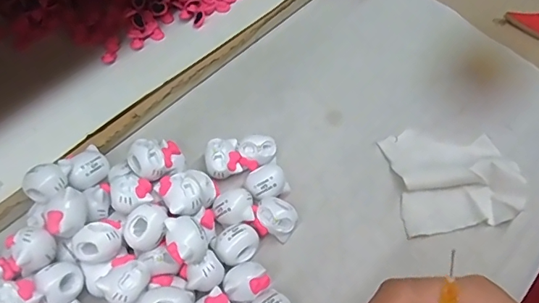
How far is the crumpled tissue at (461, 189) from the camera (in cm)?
29.4
